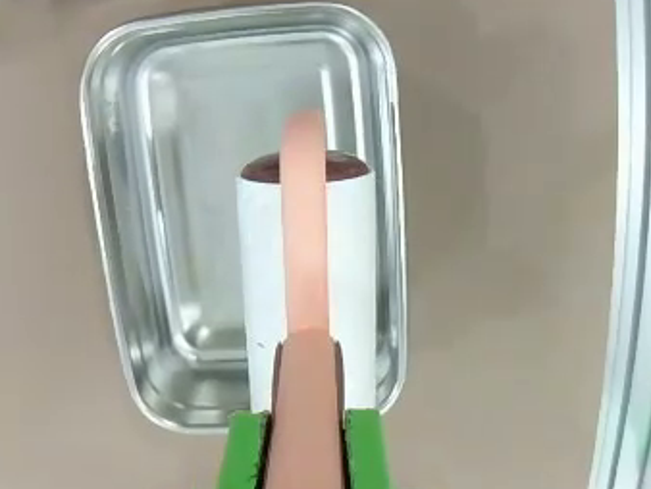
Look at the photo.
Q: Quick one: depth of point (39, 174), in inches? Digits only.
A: 13.2
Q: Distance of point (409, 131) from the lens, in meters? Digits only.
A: 0.331
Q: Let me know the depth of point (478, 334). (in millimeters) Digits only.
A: 361
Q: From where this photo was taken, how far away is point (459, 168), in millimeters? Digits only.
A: 336
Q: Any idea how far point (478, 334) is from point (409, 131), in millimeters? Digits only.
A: 113
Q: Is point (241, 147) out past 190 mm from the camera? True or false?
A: True
